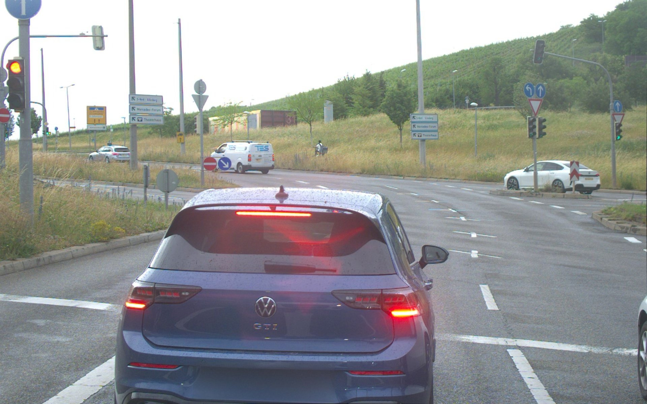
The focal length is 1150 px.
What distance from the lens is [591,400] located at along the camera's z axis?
27.3ft

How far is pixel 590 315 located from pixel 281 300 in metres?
8.29

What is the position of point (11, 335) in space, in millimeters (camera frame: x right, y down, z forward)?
(-2844, 1259, 10593)

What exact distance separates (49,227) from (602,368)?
397 inches

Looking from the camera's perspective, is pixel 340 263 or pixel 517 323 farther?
pixel 517 323

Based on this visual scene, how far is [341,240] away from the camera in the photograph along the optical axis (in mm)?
5776

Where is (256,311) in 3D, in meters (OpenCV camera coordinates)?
(-0.32, 0.56, 5.77)

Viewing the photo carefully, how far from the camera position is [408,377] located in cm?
572

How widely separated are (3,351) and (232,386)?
14.7 ft

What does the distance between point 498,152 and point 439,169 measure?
11370 millimetres

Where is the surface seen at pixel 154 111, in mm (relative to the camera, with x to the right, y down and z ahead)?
(-8640, -4447, 59698)

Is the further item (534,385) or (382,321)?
(534,385)

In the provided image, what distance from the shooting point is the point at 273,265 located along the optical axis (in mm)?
5735

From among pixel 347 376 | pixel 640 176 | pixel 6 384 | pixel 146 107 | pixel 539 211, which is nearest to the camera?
pixel 347 376

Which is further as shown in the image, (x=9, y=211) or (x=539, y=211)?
(x=539, y=211)

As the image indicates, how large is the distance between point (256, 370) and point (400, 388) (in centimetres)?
72

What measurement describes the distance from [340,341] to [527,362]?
4.49m

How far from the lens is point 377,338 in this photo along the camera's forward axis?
5.80m

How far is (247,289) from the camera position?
229 inches

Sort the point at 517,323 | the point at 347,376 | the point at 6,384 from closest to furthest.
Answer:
the point at 347,376
the point at 6,384
the point at 517,323

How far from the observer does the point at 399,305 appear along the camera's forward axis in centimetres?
580

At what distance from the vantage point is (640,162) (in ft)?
199

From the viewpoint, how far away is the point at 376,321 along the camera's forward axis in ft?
18.8
